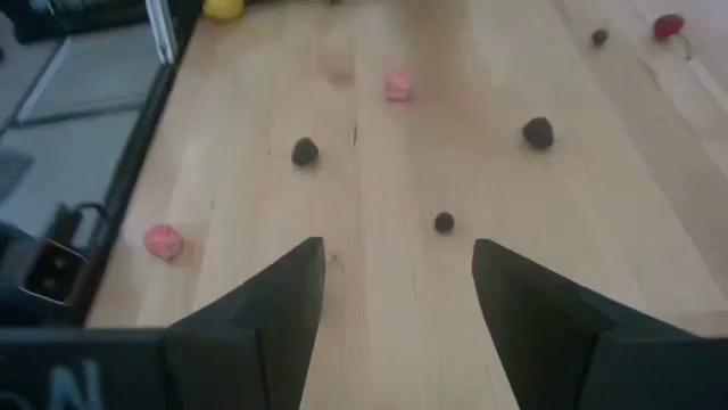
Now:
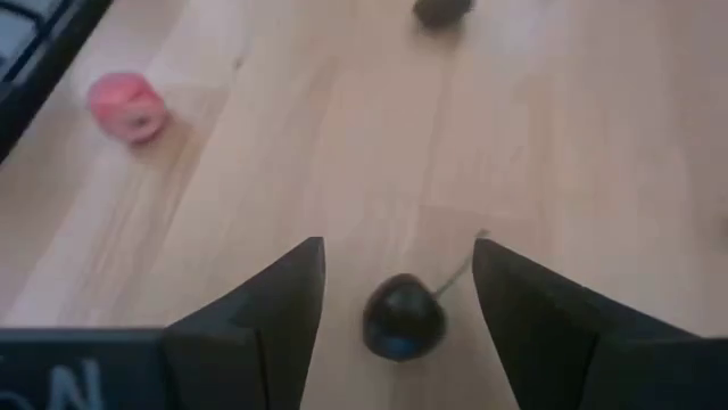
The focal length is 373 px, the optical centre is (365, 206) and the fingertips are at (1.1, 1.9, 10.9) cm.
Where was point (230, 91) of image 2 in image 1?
[211, 220]
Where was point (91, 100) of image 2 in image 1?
[146, 242]
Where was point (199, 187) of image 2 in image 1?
[205, 270]
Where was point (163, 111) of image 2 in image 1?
[179, 238]
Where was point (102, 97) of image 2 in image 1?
[152, 239]
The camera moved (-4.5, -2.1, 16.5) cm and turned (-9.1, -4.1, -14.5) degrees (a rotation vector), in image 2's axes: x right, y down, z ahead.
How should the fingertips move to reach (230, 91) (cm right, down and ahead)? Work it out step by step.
Same point in image 1: (211, 220)
Lens distortion: small
Corrected for the turn = (211, 220) rotated by (9.1, 4.1, 14.5) degrees = (248, 126)
Disparity in y = 126 - 91 = 35 px
Pixels from centre = 126 - 206 = -80 px
Depth = (focal length * move down - pixels from centre * move ahead) / disparity = (373 * (-2.1) - (-80) * 16.5) / 35 = (-783.3 - (-1320)) / 35 = 536.7 / 35 = 15.3 cm
Right of the camera = (x - centre x) * depth / focal length = (230 - 365) * 15.3 / 373 = -5.5 cm
Down from the camera = (y - centre y) * depth / focal length = (91 - 206) * 15.3 / 373 = -4.7 cm
From the fingertips = (right, down, depth) - fingertips = (-5.5, -4.7, 15.3) - (1.1, 1.9, 10.9) = (-6.6, -6.6, 4.4) cm
Between the fingers? no
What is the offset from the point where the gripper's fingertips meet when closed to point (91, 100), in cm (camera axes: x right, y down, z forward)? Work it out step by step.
Same point in image 1: (146, 242)
Lens distortion: small
Corrected for the turn = (146, 242) rotated by (9.1, 4.1, 14.5) degrees = (184, 132)
Disparity in x = 184 - 91 = 93 px
Pixels from centre = 184 - 365 = -181 px
Depth = (focal length * move right - pixels from centre * move ahead) / disparity = (373 * (-4.5) - (-181) * 16.5) / 93 = (-1678.5 - (-2986.5)) / 93 = 1308 / 93 = 14.1 cm
Right of the camera ~ -10.5 cm
Down from the camera ~ -4.1 cm
From the fingertips = (right, down, depth) - fingertips = (-10.5, -4.1, 14.1) - (1.1, 1.9, 10.9) = (-11.6, -6.0, 3.2) cm
Between the fingers? no
